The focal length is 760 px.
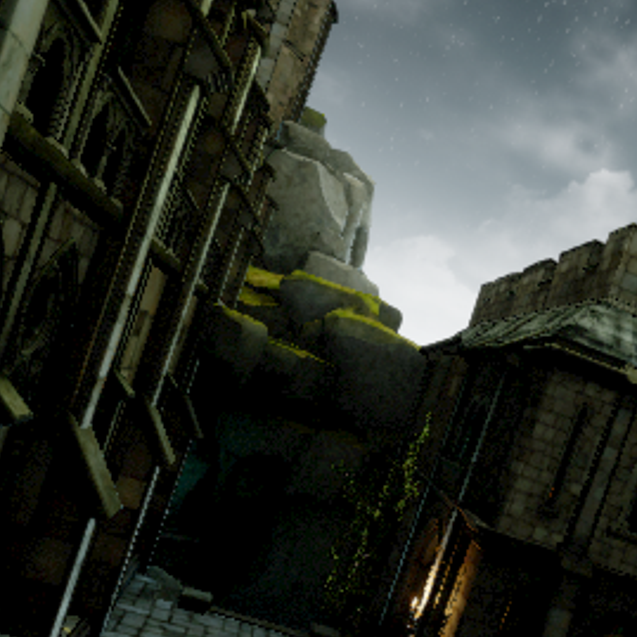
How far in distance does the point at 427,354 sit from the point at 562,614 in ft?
39.8

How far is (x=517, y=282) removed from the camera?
27.6m

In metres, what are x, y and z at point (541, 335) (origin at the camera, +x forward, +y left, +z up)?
(17.85, -5.42, -0.47)

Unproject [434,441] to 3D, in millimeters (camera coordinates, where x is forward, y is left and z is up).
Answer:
(24440, -3911, -4168)

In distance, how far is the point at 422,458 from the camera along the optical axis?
25.3m

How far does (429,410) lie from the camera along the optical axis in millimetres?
26040

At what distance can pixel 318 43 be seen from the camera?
1639 inches

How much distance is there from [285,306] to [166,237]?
15.1 m

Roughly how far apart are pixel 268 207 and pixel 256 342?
40.5 feet

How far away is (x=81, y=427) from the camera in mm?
11784

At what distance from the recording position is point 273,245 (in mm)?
38031

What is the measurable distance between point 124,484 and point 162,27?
9779mm

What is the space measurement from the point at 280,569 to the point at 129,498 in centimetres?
1081

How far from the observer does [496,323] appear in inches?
1045

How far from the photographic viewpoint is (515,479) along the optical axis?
16068 millimetres

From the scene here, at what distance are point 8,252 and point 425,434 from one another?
1932 cm

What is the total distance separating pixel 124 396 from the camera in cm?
1475

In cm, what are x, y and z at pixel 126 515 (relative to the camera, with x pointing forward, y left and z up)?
(1738, 425, -457)
